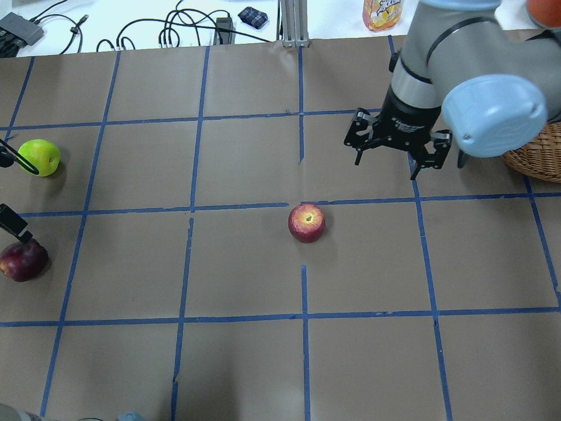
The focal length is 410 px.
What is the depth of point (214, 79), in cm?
103.9
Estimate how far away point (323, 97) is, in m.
0.999
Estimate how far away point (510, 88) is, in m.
0.338
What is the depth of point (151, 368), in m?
0.763
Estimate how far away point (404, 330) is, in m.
0.766
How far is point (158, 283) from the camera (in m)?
0.829
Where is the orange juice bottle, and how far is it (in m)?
(377, 15), 1.143 m
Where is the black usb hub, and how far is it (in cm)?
(4, 38), 122.9 cm
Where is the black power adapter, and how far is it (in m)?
(220, 37), 1.161 m
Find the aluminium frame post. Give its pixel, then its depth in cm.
(294, 13), 97.2 cm
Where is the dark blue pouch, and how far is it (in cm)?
(258, 19), 120.4 cm
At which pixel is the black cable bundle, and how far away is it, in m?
(194, 19), 1.219 m
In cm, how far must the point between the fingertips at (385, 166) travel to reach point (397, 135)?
12.4
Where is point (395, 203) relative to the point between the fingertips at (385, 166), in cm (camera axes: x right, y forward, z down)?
6.5, 20.2, 5.6
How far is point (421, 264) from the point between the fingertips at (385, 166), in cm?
25.5
